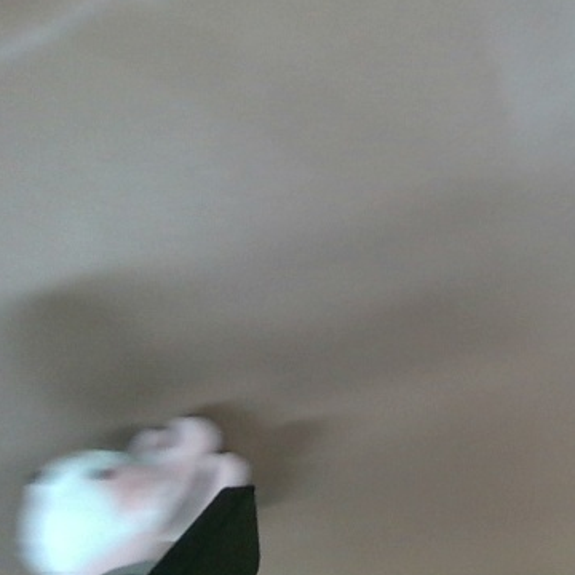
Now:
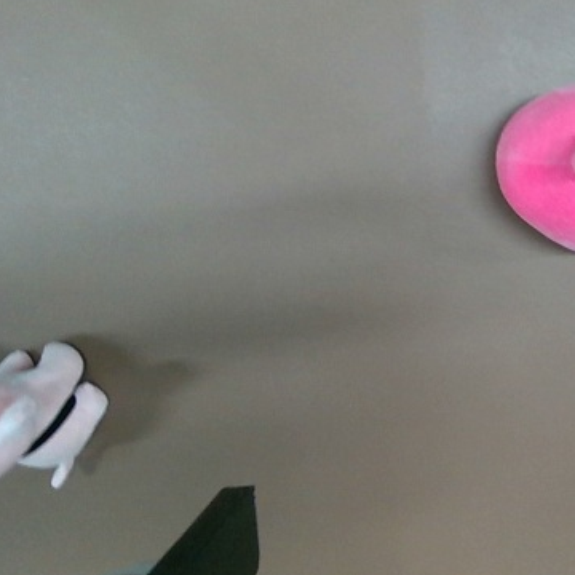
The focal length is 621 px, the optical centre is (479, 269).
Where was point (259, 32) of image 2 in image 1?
[320, 73]
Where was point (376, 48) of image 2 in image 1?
[440, 64]
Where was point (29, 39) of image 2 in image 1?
[113, 128]
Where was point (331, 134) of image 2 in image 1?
[409, 164]
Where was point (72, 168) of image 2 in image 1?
[170, 245]
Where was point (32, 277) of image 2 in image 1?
[153, 355]
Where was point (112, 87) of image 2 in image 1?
[192, 158]
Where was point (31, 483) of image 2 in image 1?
hidden
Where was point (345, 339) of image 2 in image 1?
[459, 376]
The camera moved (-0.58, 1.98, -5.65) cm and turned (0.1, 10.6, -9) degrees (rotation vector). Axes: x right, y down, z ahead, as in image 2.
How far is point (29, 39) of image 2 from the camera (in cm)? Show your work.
In image 1: (113, 128)
Lens distortion: too large to triangulate
Estimated depth: about 57.0 cm
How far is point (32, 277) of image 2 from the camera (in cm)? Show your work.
In image 1: (153, 355)
Lens distortion: too large to triangulate
Estimated depth: about 61.8 cm
